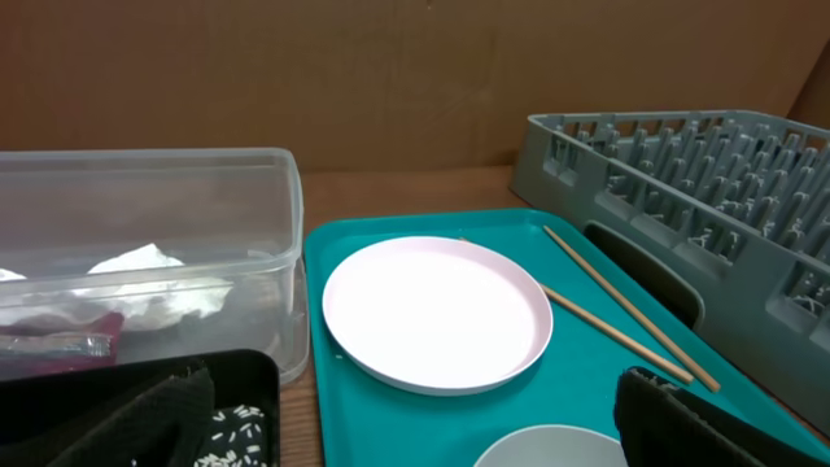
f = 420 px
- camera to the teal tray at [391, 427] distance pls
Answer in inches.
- 10.6 in.
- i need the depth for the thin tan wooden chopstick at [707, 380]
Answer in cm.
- 31.9 cm.
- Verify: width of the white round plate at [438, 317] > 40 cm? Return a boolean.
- False
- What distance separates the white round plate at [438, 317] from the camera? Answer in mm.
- 356 mm.
